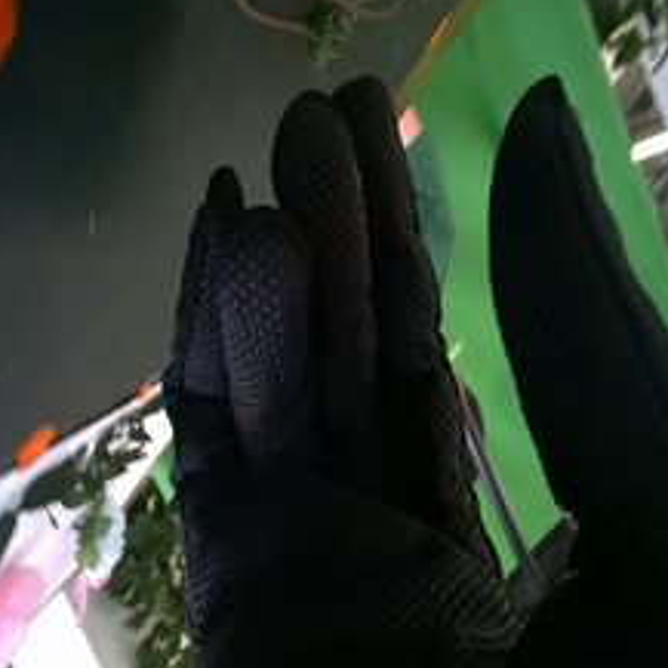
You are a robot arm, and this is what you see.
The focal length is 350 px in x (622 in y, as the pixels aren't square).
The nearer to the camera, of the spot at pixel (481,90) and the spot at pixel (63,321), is the spot at pixel (63,321).
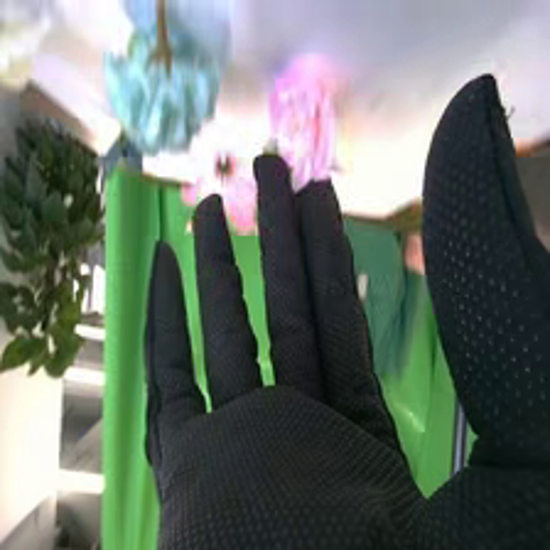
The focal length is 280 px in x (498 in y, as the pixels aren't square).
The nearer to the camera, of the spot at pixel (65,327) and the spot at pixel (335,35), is the spot at pixel (335,35).
